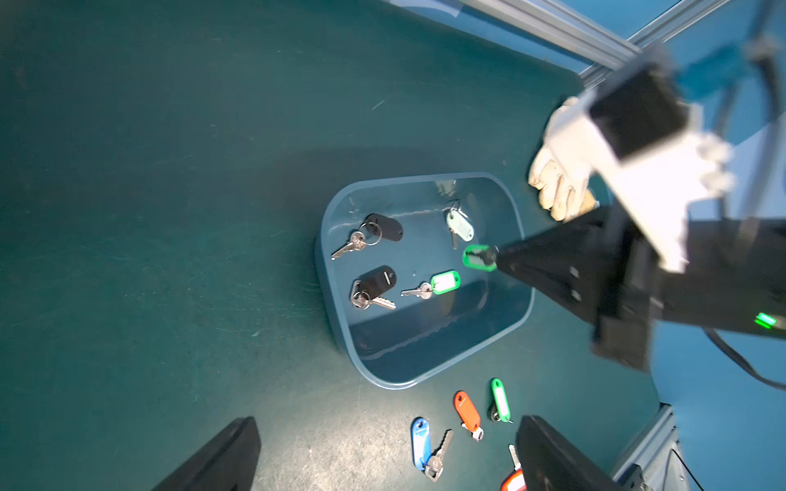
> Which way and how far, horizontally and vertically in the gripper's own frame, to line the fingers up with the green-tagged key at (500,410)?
right 14 cm, down 23 cm
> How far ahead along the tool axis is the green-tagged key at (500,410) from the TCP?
about 17 cm
